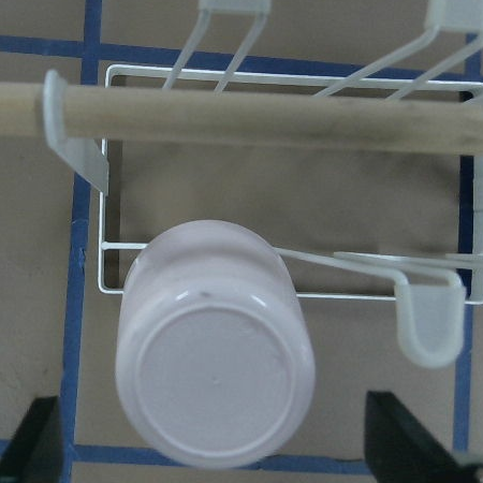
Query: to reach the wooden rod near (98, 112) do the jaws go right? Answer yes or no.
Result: no
